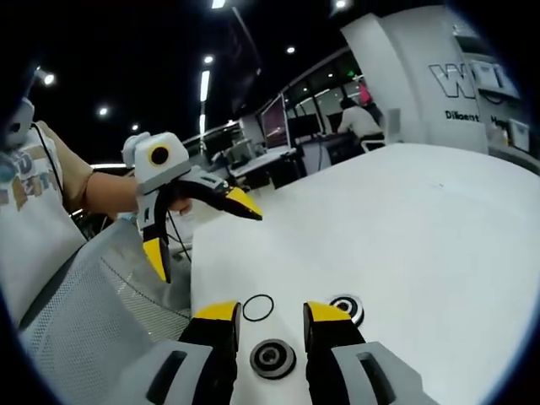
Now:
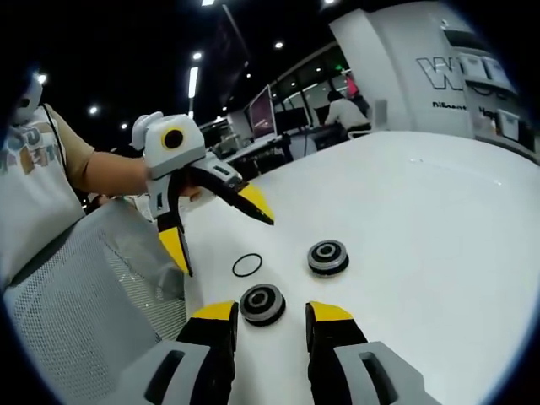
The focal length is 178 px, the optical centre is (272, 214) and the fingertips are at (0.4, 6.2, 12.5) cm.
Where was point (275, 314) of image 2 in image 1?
[287, 369]
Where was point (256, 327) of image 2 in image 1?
[269, 380]
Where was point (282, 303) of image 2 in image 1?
[293, 359]
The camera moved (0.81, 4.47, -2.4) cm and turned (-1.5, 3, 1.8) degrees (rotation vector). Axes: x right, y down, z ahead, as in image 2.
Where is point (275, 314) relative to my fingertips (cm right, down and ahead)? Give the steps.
Same point in image 1: (287, 369)
Lens distortion: too large to triangulate
Estimated depth ~ 13.6 cm
Right of the camera ~ 0.3 cm
Down from the camera ~ 8.6 cm
From the fingertips = (right, down, depth) - fingertips = (0.3, 8.6, 13.6) - (0.4, 6.2, 12.5) = (-0.1, 2.4, 1.1) cm
Would the fingertips close on that exact spot? no
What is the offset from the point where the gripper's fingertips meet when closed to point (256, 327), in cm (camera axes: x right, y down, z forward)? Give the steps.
Same point in image 1: (269, 380)
Lens distortion: too large to triangulate
Estimated depth ~ 14.0 cm
Right of the camera ~ -1.4 cm
Down from the camera ~ 10.4 cm
From the fingertips = (right, down, depth) - fingertips = (-1.4, 10.4, 14.0) - (0.4, 6.2, 12.5) = (-1.8, 4.2, 1.5) cm
Would the fingertips close on that exact spot? no
